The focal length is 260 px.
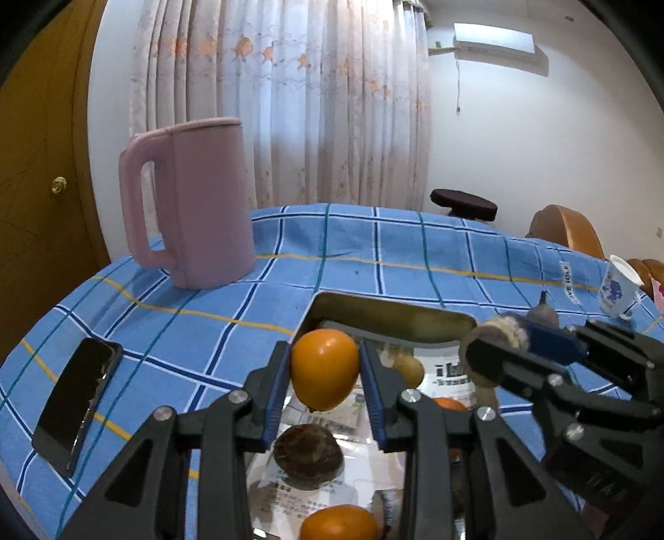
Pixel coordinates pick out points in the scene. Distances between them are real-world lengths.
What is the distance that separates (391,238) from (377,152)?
57.44 inches

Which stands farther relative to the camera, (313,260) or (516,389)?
(313,260)

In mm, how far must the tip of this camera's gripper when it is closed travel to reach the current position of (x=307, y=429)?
55

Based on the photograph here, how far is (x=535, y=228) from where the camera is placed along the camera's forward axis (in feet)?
4.698

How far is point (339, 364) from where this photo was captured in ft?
0.348

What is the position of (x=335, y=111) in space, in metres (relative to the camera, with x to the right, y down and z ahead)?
(0.054, -0.906, 1.114)

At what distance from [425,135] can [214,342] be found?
2478mm

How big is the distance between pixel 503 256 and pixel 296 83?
1.121m

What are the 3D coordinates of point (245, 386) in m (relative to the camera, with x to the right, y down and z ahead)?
(-0.029, 0.038, 0.085)

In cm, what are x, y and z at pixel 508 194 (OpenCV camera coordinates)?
(176.7, -86.5, 185.7)

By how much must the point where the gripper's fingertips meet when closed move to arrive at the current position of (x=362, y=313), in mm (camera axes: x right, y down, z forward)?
(34, -8, 98)

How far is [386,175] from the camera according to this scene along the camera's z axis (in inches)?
68.70

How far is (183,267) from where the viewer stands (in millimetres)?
286

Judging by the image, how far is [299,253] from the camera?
38.2 centimetres

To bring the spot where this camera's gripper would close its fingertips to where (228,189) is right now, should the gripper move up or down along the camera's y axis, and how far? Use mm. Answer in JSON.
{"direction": "up", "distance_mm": 148}

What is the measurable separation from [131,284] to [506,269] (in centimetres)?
57.0

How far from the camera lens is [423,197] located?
2.294 m

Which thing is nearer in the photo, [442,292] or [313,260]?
[442,292]

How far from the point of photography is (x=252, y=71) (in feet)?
2.362

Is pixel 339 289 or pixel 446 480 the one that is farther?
pixel 339 289

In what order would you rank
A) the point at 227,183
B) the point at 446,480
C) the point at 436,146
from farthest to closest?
the point at 436,146
the point at 227,183
the point at 446,480

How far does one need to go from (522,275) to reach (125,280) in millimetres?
615

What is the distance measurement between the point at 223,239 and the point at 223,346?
141 millimetres

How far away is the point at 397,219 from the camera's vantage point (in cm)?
38.5

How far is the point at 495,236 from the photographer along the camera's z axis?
0.352 m

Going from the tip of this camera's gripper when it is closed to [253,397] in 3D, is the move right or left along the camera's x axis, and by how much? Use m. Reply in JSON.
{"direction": "left", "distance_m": 0.024}

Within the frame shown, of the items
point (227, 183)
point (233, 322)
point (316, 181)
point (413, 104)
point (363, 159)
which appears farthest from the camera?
point (413, 104)
